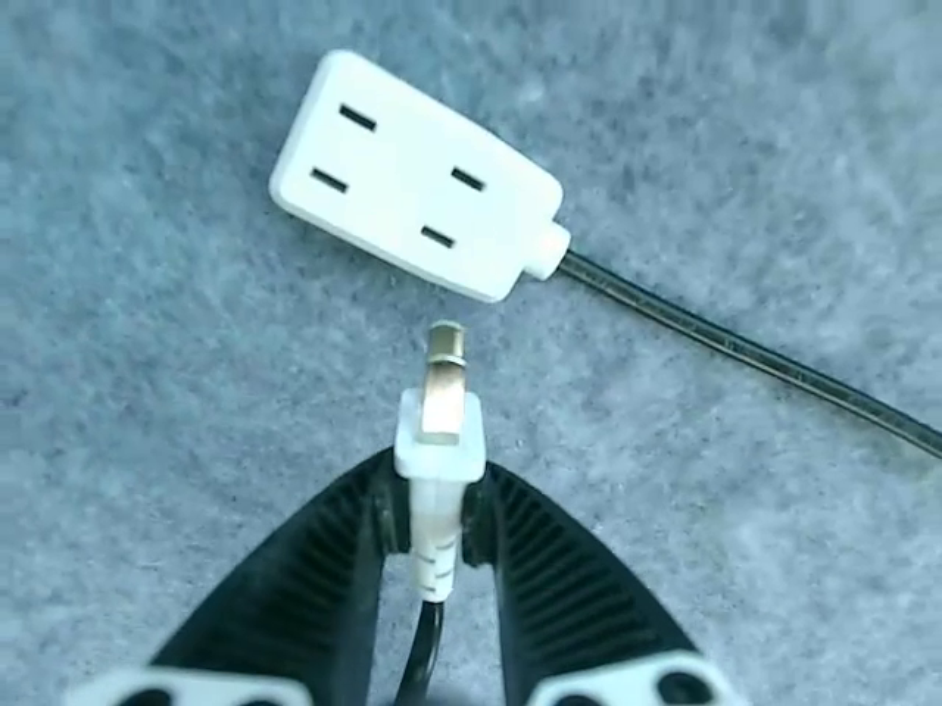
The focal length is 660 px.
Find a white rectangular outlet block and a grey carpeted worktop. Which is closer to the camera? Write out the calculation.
White rectangular outlet block: at (414, 178), depth ≈ 11.8 cm
Grey carpeted worktop: at (147, 443), depth ≈ 15.8 cm
Depths: 11.8 < 15.8
Closer to the camera: white rectangular outlet block
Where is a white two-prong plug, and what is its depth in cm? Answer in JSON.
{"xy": [437, 443], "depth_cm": 11.4}
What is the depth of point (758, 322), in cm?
15.0
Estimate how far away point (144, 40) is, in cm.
12.8
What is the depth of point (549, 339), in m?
0.151
